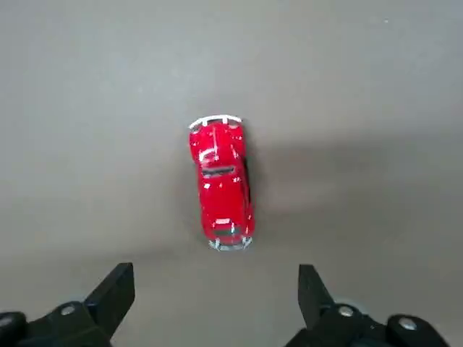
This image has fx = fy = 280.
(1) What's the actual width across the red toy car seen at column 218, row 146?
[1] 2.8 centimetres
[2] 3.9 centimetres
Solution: [2] 3.9 centimetres
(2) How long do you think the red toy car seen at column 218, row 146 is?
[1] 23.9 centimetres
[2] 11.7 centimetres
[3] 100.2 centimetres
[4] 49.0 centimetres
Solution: [2] 11.7 centimetres
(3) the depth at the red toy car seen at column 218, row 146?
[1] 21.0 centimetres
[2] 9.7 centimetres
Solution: [1] 21.0 centimetres
